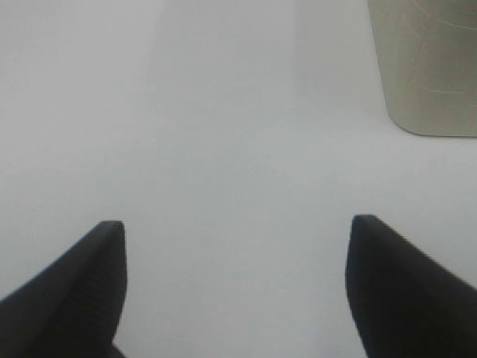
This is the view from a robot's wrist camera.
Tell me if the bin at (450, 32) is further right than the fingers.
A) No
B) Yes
B
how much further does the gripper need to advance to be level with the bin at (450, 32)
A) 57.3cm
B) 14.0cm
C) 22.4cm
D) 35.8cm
C
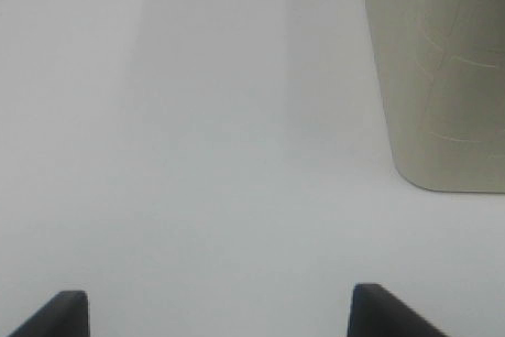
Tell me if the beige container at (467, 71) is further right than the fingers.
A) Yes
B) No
A
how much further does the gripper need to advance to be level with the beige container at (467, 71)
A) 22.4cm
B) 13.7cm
A
